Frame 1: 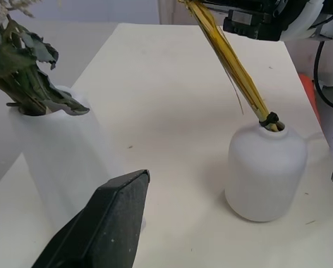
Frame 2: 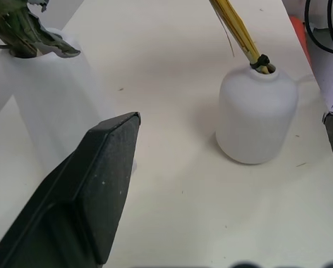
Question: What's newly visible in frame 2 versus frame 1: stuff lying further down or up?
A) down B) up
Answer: A

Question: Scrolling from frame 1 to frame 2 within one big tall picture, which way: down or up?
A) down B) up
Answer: A

